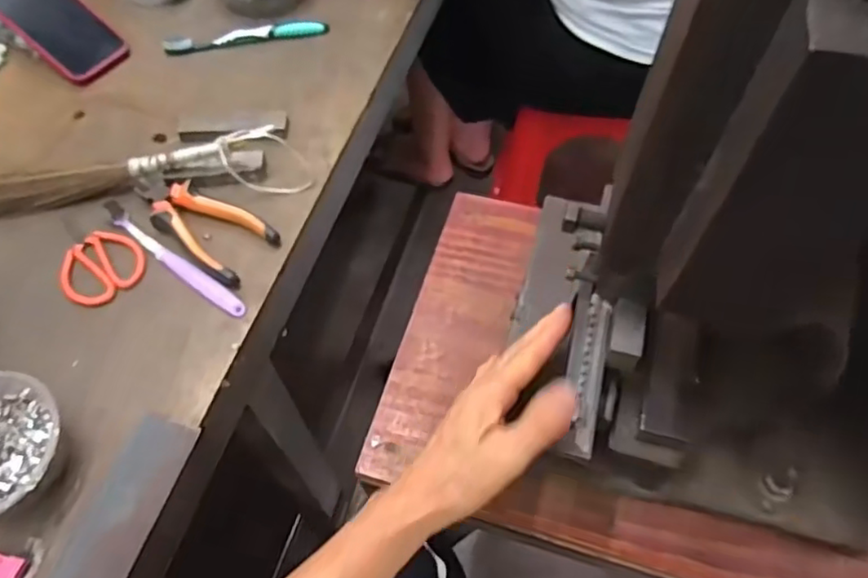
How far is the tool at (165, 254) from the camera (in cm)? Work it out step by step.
Edges: (104, 205), (245, 314)
Actual size across the view ≈ 15.9 cm
Size in pixels = sqrt((245 - 104)^2 + (314 - 205)^2) = 178 px
Focal length ≈ 630 px
Depth = focal length * actual size / size in pixels = 630 * 15.9 / 178 = 56.3 cm
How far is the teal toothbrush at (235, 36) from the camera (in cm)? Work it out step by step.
Edges: (163, 47), (327, 24)
Actual size across the view ≈ 19.0 cm
Size in pixels = sqrt((327 - 163)^2 + (47 - 24)^2) = 166 px
Depth = focal length * actual size / size in pixels = 630 * 19.0 / 166 = 72.1 cm
